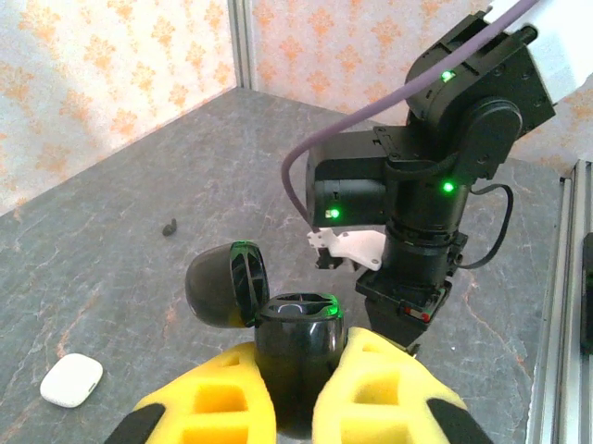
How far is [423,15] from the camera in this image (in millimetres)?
640

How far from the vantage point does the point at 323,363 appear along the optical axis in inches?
3.05

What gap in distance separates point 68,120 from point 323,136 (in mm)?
524

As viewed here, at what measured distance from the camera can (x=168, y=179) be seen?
60.2 cm

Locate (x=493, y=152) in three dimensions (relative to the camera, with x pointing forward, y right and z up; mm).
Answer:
(219, 122, 43)

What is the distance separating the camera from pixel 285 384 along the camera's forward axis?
0.077 meters

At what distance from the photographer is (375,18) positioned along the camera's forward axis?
0.684 metres

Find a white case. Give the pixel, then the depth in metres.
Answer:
(70, 380), 0.338 metres

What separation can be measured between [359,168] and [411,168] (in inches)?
1.36

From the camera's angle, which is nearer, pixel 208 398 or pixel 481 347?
pixel 208 398

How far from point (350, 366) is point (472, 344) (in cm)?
37.1

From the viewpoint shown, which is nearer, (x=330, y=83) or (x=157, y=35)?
(x=157, y=35)

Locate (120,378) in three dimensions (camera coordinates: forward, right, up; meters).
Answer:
(0.356, -0.168, -0.154)

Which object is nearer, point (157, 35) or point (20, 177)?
point (20, 177)

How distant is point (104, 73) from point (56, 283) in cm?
37.3

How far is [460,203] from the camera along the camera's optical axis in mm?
266

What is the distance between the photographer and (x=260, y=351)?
80mm

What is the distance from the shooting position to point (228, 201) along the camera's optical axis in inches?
22.00

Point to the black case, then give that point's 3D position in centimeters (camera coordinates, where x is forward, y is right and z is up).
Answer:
(296, 356), at (7.7, 0.1, -2.8)
